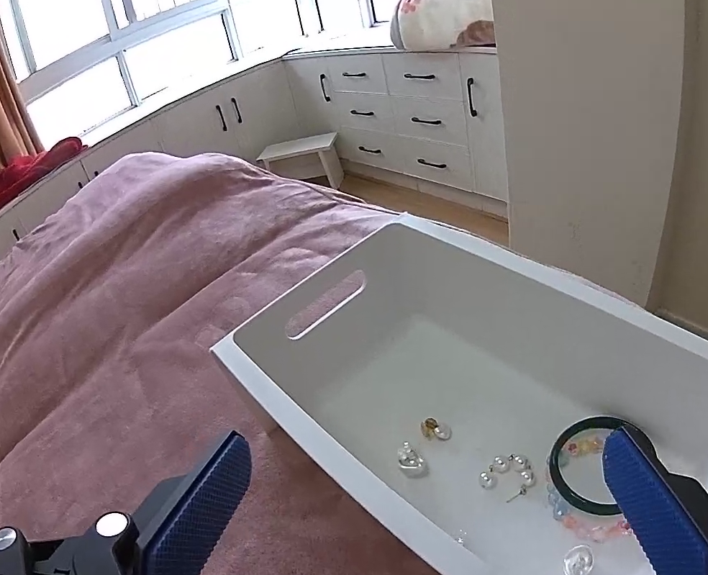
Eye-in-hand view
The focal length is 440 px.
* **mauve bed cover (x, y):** (60, 332)
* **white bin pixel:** (700, 347)
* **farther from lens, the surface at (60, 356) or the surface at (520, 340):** the surface at (60, 356)
